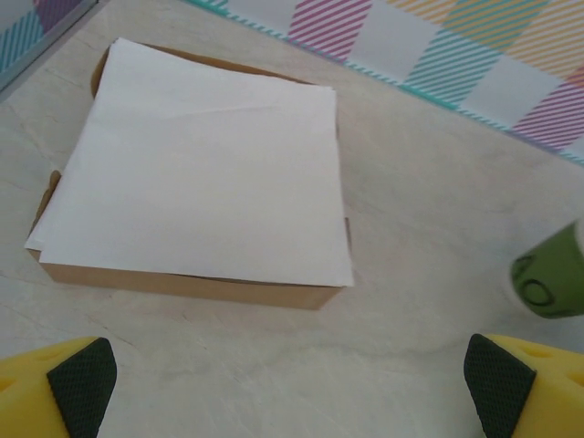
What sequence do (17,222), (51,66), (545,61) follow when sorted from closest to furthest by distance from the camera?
(17,222) < (51,66) < (545,61)

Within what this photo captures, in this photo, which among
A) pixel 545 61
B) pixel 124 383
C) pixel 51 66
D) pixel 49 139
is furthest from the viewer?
pixel 545 61

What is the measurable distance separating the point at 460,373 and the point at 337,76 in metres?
0.36

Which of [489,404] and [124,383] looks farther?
[124,383]

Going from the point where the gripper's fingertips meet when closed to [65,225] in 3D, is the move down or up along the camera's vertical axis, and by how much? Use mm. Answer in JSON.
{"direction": "up", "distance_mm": 32}

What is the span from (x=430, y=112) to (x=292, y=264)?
0.34 metres

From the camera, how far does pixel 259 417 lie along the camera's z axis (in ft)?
0.82

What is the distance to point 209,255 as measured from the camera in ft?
0.76

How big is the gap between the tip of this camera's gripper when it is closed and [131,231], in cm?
16.8

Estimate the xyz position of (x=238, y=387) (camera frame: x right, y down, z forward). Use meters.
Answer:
(-0.035, 0.120, 0.256)

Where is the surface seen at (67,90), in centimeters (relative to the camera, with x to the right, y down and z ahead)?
(-21.2, -12.5, 34.2)

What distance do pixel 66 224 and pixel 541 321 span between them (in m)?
0.42

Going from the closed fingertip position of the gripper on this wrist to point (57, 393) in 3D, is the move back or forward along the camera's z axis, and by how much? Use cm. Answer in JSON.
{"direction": "back", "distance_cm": 2.1}

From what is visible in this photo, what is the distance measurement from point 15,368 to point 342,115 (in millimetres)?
403

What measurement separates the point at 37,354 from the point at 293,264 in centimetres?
17.7

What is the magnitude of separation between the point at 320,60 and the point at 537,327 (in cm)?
39.1

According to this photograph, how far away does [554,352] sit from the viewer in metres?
0.08

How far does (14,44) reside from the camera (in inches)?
15.17

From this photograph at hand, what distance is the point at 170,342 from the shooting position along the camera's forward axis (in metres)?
0.26

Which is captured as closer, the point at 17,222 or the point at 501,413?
the point at 501,413

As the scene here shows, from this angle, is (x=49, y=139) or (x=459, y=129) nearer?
(x=49, y=139)

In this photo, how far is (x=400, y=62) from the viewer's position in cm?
48.0

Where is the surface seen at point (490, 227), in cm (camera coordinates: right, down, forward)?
(22.8, 0.8, 39.9)

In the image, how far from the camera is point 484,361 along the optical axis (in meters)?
0.09

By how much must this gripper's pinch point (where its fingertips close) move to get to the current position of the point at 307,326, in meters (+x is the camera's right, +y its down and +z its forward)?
(0.016, 0.051, 0.198)

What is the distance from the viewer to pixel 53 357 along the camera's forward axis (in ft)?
0.26

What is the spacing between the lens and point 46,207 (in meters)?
0.22
